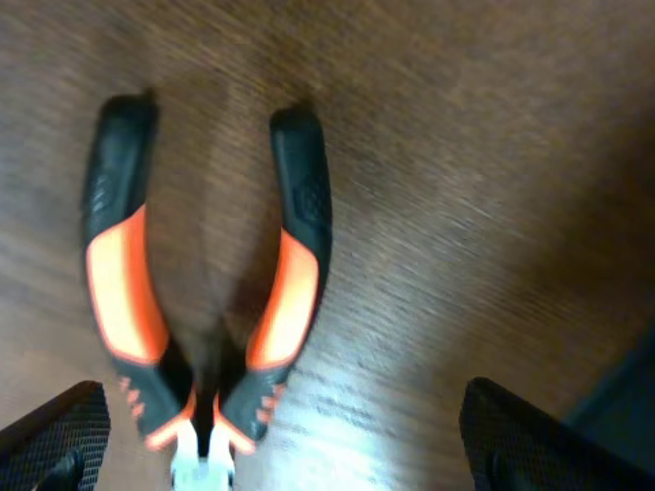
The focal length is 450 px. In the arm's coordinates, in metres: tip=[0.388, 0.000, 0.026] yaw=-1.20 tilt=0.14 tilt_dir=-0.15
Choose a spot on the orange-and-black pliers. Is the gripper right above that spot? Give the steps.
Orange-and-black pliers: at (154, 373)
Where the gripper would land: (279, 359)
Gap right in the picture ≈ -0.031 m
Gap up in the picture ≈ -0.004 m
Picture right, in the arm's axes = (cos(yaw), sin(yaw)) = (cos(-1.20), sin(-1.20)) = (0.362, -0.932)
Picture up, in the arm's axes = (-sin(yaw), cos(yaw)) = (0.932, 0.362)
Move = gap right × picture right + gap up × picture up = -0.031 × (0.362, -0.932) + (-0.004) × (0.932, 0.362) = (-0.015, 0.027) m
Goal = tip + move = (0.388, 0.000) + (-0.015, 0.027) = (0.373, 0.027) m
Length of the move = √((-0.015)² + 0.027²) = 0.031 m
Lined up (within 0.02 m)? 0.031 ≥ 0.02, so no
